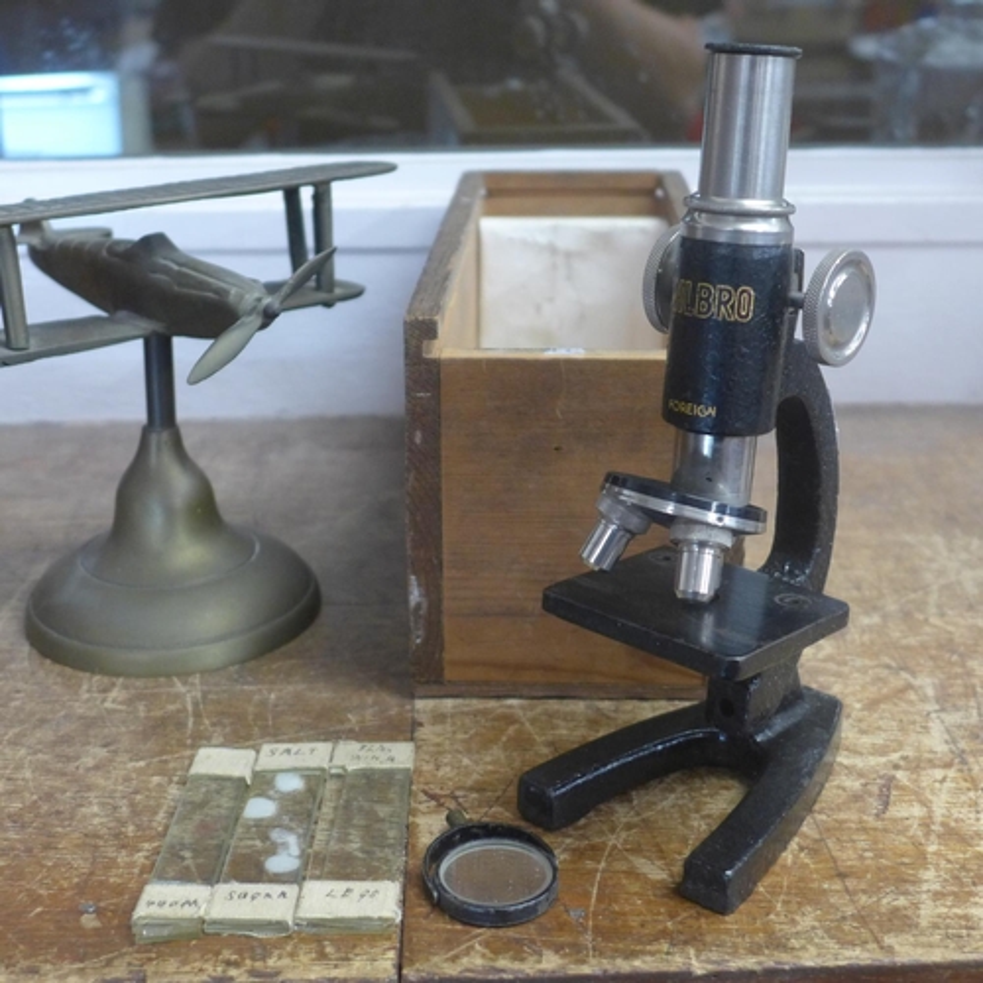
How far does the camera sit from the black microscope near (714, 512) (cm)? Roughly is fine. Tell me briefly.
Around 47 cm.
Depth estimate for the brass pedestal stand near (170, 571), please. Measure in cm. Roughly is fine. Tell me briefly.
I'd estimate 59 cm.
Tell me the distance between the camera and the microscope base foot near (704, 744). Measure in cm. Roughly is fine. Tell me briefly.
I'd say 53 cm.
How far away from the viewer does the microscope eyepiece tube near (746, 126) sit (cm)? Roughly is fine. Tell me briefly.
About 45 cm.
